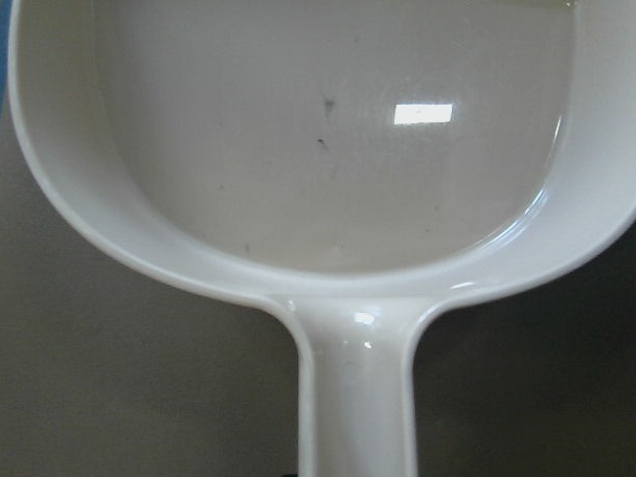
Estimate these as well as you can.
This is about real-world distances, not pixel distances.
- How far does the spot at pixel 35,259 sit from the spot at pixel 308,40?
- 6.3 in
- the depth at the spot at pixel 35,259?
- 8.9 in
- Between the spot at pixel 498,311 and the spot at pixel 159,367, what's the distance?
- 6.1 in
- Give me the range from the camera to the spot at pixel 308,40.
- 8.4 in
